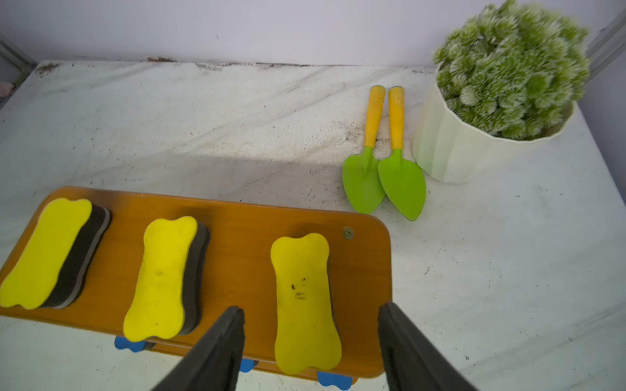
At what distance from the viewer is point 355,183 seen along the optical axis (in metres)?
0.325

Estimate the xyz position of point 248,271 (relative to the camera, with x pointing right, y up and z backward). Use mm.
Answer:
(-44, -54, -158)

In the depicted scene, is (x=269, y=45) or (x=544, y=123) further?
(x=269, y=45)

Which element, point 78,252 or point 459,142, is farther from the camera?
point 459,142

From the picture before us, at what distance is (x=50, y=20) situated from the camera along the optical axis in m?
0.447

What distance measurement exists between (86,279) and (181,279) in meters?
0.089

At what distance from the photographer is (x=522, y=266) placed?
281 millimetres

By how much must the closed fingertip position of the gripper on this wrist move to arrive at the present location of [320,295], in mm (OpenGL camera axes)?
(6, -8, -37)

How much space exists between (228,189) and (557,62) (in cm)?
39.8

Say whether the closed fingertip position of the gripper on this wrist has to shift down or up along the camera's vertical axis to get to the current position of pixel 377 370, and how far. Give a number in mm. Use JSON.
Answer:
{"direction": "down", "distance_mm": 50}

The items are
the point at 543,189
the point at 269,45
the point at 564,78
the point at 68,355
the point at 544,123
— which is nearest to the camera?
the point at 564,78

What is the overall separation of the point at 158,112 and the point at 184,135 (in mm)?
85

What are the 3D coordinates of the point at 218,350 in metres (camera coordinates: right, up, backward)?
(-0.031, -0.051, -0.075)

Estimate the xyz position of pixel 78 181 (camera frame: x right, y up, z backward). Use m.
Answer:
(-0.396, 0.015, -0.376)

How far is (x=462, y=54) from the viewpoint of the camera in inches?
9.01

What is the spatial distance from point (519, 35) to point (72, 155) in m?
0.663

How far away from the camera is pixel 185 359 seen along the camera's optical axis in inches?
2.60

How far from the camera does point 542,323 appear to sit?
0.840ft

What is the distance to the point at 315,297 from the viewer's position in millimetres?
131

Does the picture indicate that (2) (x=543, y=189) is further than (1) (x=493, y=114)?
Yes

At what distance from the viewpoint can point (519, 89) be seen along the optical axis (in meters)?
0.203

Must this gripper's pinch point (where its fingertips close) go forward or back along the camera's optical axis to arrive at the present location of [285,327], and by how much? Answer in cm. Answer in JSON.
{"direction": "forward", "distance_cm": 3.0}

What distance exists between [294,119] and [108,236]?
0.990 ft

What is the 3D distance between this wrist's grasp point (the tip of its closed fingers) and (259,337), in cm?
7.0

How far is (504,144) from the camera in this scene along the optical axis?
0.218 metres

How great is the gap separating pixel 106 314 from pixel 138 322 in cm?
4.5

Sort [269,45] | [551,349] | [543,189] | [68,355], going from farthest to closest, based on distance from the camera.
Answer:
[269,45] → [543,189] → [68,355] → [551,349]
